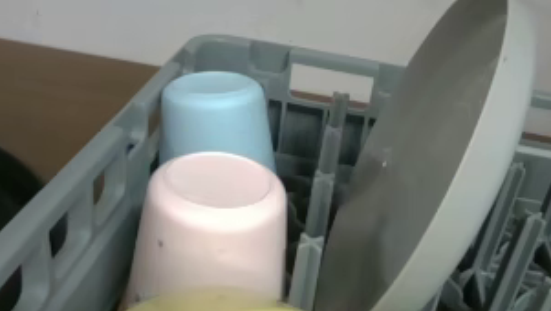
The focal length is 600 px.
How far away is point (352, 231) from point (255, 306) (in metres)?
0.189

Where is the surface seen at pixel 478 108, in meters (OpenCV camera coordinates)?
(0.073, -0.017, 0.208)

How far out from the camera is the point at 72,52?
0.653m

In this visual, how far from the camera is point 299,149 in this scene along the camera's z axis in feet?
1.507

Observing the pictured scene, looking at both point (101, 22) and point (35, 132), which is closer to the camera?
point (35, 132)

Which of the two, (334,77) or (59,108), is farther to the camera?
(59,108)

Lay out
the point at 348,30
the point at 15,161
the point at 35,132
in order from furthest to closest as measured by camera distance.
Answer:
the point at 348,30 → the point at 35,132 → the point at 15,161

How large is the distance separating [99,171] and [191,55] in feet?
0.479

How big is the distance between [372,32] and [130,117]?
0.331 m

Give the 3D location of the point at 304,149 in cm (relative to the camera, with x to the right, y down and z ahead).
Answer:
(2.4, -0.5, 45.8)

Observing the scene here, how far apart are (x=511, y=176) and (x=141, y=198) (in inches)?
8.83

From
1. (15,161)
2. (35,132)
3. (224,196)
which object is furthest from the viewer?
(35,132)

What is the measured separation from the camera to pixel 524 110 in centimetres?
21.1

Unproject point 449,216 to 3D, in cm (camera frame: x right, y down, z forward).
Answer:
(6.1, 2.2, 20.4)

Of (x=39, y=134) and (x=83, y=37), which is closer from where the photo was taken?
(x=39, y=134)

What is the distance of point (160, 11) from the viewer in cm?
61.9

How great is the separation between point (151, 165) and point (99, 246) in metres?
0.077

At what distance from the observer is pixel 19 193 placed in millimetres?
401

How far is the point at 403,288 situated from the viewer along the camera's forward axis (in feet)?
0.706

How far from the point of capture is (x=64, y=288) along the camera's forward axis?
0.273 metres

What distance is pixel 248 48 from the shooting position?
44.3 centimetres

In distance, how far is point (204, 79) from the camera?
0.354 m

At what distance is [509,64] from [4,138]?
16.05 inches
